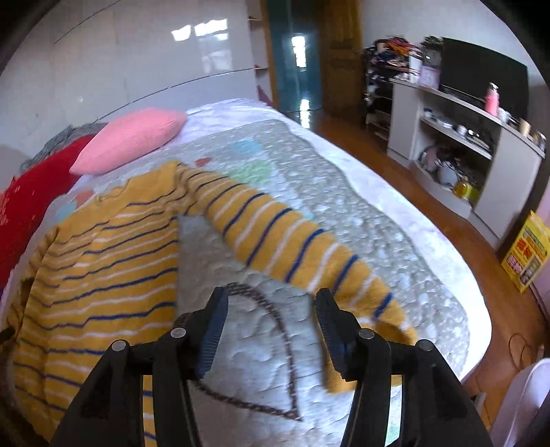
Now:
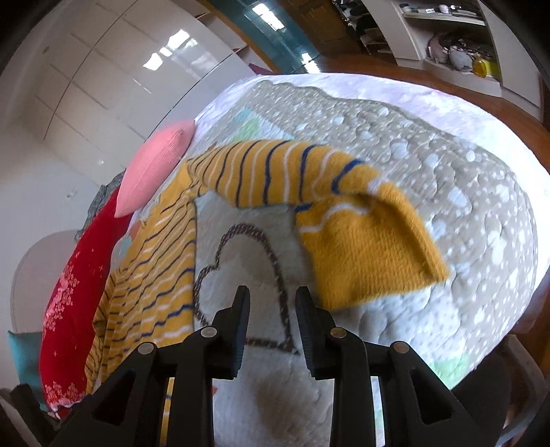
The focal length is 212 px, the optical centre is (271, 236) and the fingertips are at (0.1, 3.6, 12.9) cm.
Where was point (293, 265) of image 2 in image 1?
[306, 350]
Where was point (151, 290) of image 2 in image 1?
[105, 299]
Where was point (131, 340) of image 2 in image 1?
[63, 342]
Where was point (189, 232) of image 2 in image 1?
[170, 257]
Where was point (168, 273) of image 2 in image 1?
[133, 291]
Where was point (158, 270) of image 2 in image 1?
[116, 277]
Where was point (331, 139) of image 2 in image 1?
[350, 241]
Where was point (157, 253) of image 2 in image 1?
[116, 253]
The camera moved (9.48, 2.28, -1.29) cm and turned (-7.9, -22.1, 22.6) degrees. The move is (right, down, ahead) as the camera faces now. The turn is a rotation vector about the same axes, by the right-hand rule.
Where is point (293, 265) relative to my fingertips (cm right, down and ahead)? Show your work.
Same point in image 1: (306, 350)
Lens distortion: significant, but it mostly cancels in the depth
Without the rotation = (306, 350) rotated by (7.9, 22.1, -22.6) degrees = (437, 291)
Shift in x = 437 - 293 = 144 px
Pixels from centre = 437 - 271 = 166 px
Depth = (focal length * move right - pixels from centre * move ahead) / shift = (212 * 9.48 - 166 * (-1.29)) / 144 = (2009.76 - (-214.14)) / 144 = 2223.9 / 144 = 15.4 cm
Right of the camera = (x - centre x) * depth / focal length = (293 - 271) * 15.4 / 212 = 1.6 cm
Down from the camera = (y - centre y) * depth / focal length = (265 - 236) * 15.4 / 212 = 2.1 cm
From the fingertips = (right, down, depth) - fingertips = (1.6, 2.1, 15.4) - (0.1, 3.6, 12.9) = (1.5, -1.5, 2.5) cm
If I closed now, would that point be between the fingertips? no
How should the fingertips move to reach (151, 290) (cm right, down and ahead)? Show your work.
Same point in image 1: (105, 299)
Lens distortion: too large to triangulate
Estimated depth ~ 26.2 cm
Right of the camera ~ -17.2 cm
Down from the camera ~ 7.6 cm
From the fingertips = (right, down, depth) - fingertips = (-17.2, 7.6, 26.2) - (0.1, 3.6, 12.9) = (-17.3, 4.0, 13.3) cm
If I closed now, would that point be between the fingertips? no
